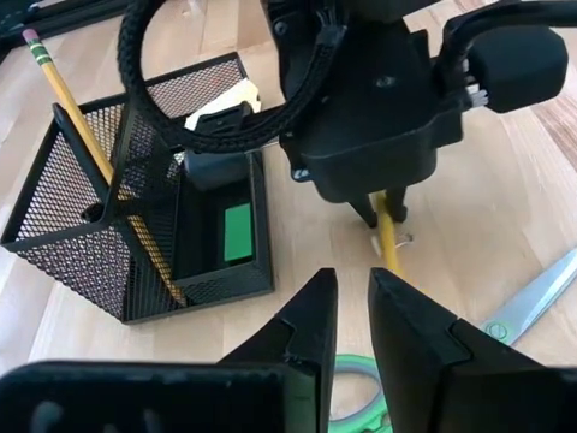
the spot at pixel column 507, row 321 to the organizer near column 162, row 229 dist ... 19.6cm
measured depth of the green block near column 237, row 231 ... 26.8cm
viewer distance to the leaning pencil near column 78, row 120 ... 23.4cm
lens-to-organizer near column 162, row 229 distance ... 23.4cm
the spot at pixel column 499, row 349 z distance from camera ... 6.1cm
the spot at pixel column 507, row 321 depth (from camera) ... 19.1cm
